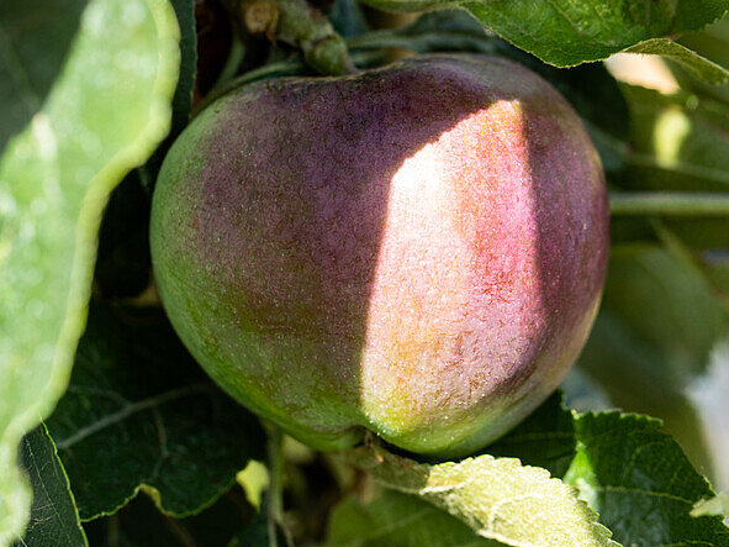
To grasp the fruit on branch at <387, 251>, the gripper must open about 2.7 in.
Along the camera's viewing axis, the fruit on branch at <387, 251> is 9.6 in out.
